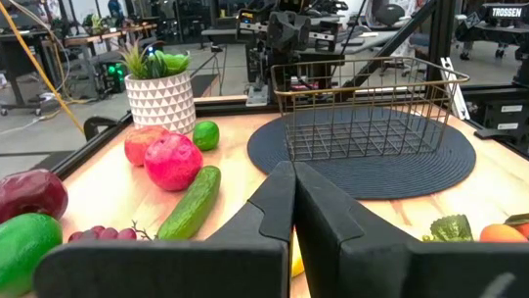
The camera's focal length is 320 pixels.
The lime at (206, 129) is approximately 4.5 cm in width.
